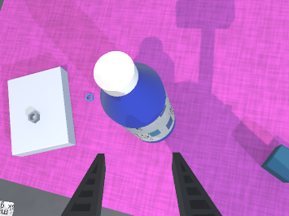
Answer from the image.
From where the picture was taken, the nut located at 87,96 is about 15.1 inches away.
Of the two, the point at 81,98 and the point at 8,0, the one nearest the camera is the point at 81,98.
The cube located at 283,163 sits 11.5 inches from the camera.
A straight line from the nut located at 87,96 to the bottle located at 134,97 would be 7.1 inches long.
